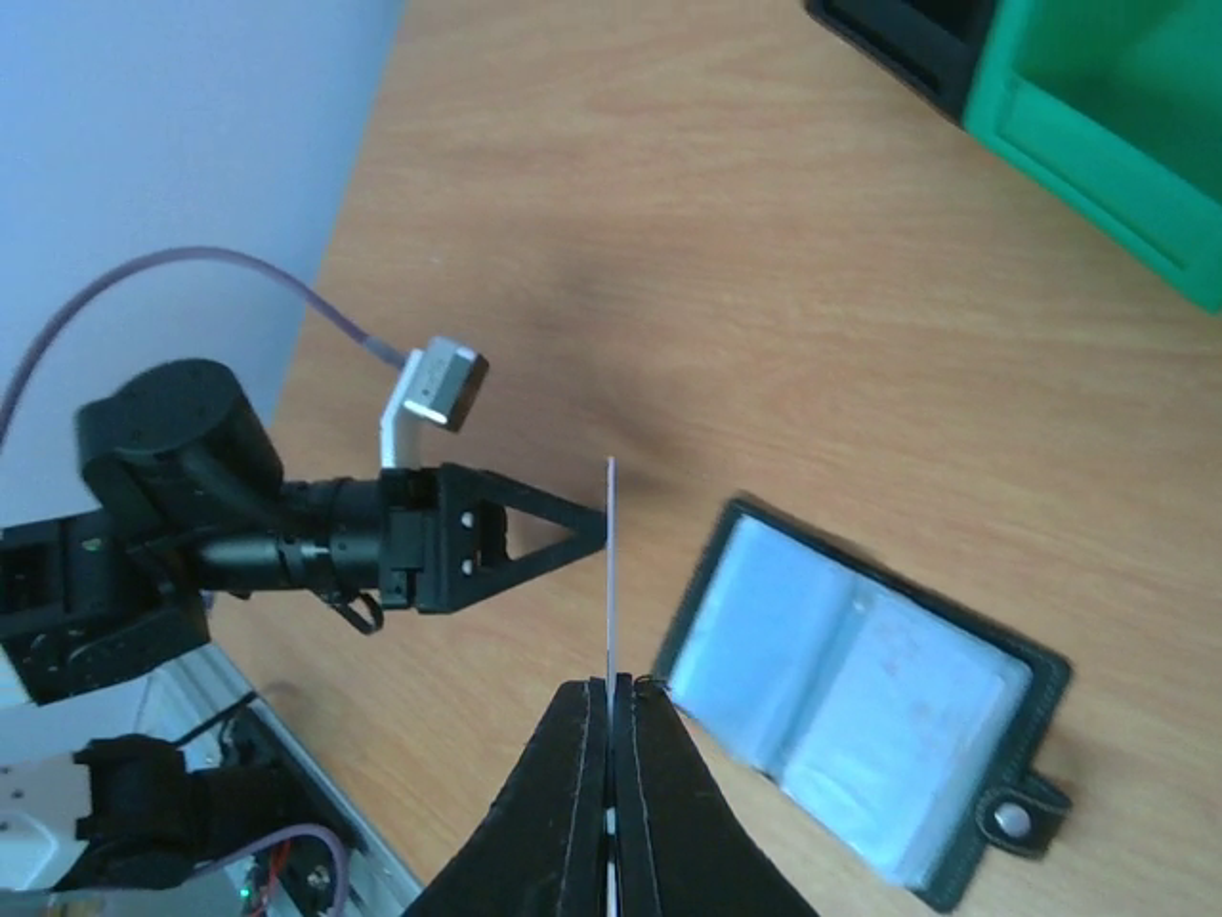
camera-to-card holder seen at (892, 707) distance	290mm
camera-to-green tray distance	295mm
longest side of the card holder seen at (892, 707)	175mm
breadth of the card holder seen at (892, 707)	102mm
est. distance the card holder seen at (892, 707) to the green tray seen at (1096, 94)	255mm
